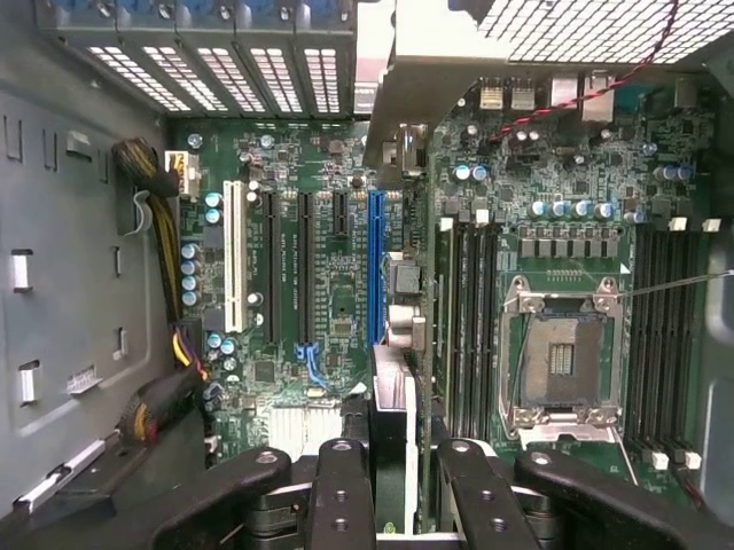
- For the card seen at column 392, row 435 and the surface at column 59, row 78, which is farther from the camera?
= surface at column 59, row 78
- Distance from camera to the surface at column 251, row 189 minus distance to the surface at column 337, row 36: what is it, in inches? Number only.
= 3.9
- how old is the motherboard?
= can't tell from the photo
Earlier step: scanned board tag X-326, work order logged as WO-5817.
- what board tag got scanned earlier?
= The scanned board tag was X-326.
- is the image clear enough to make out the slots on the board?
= Yes, it's bright and sharp enough to make out the slots, though a few metal parts are washed out.
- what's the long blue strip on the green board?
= an expansion slot
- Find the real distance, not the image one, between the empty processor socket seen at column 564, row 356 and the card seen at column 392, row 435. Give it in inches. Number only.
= 7.7
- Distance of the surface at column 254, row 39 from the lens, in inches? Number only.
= 6.3
